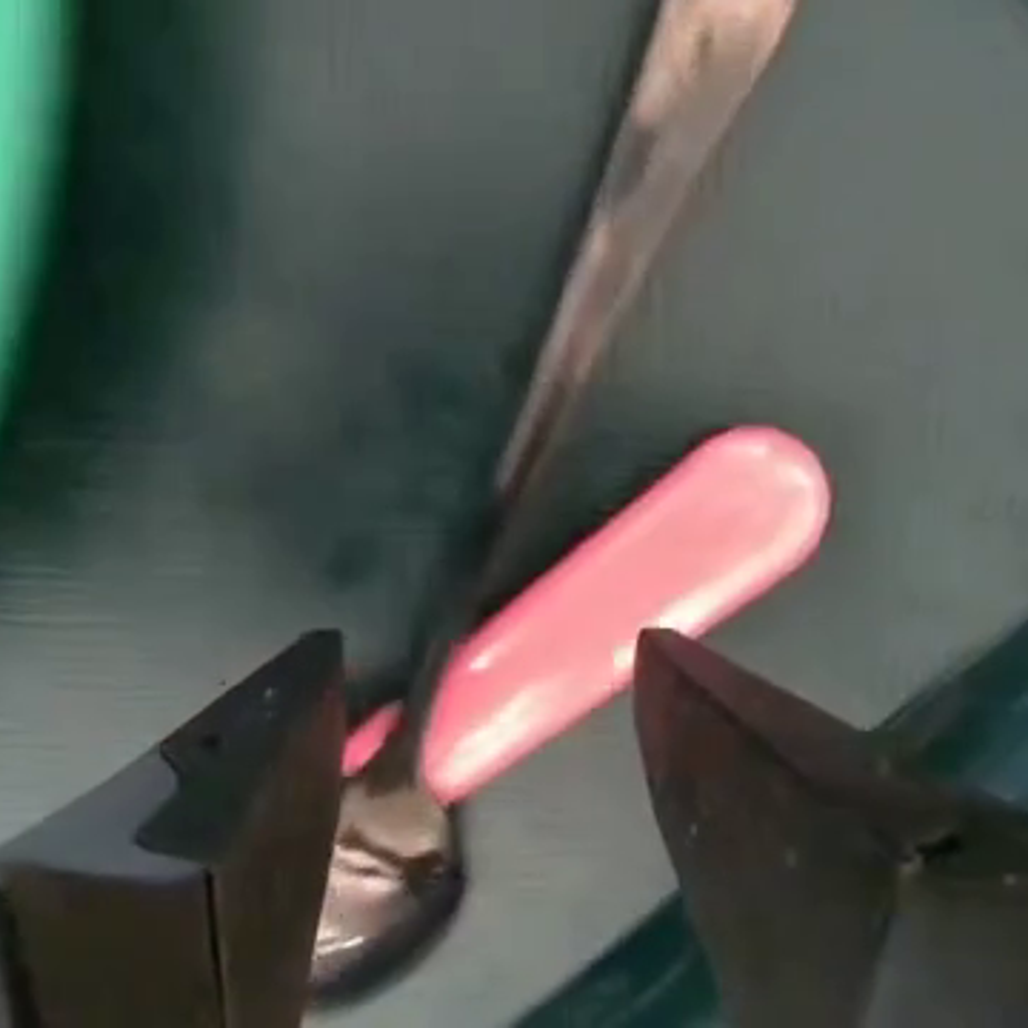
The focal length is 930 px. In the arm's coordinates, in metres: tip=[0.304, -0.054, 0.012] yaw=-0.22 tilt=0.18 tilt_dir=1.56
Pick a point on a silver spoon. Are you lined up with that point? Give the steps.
Silver spoon: pixel (623, 201)
Where the gripper would land: (495, 644)
Offset right in the picture ≈ 0.016 m
Offset up in the picture ≈ 0.058 m
Picture right, in the arm's axes = (cos(yaw), sin(yaw)) = (cos(-0.22), sin(-0.22)) = (0.976, -0.218)
Picture up, in the arm's axes = (-sin(yaw), cos(yaw)) = (0.218, 0.976)
Move = offset right × picture right + offset up × picture up = 0.016 × (0.976, -0.218) + 0.058 × (0.218, 0.976) = (0.028, 0.053) m
Target = tip + move = (0.304, -0.054) + (0.028, 0.053) = (0.332, -0.001) m
Length of the move = √(0.028² + 0.053²) = 0.060 m
Lined up (within 0.02 m)? 0.060 ≥ 0.02, so no
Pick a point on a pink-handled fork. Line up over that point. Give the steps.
Pink-handled fork: pixel (623, 601)
Where the gripper would land: (495, 644)
Offset right in the picture ≈ 0.017 m
Offset up in the picture ≈ 0.007 m
Picture right, in the arm's axes = (cos(yaw), sin(yaw)) = (cos(-0.22), sin(-0.22)) = (0.976, -0.218)
Picture up, in the arm's axes = (-sin(yaw), cos(yaw)) = (0.218, 0.976)
Move = offset right × picture right + offset up × picture up = 0.017 × (0.976, -0.218) + 0.007 × (0.218, 0.976) = (0.018, 0.003) m
Target = tip + move = (0.304, -0.054) + (0.018, 0.003) = (0.322, -0.051) m
Length of the move = √(0.018² + 0.003²) = 0.018 m
Already lined up (within 0.02 m)? 0.018 < 0.02, so yes
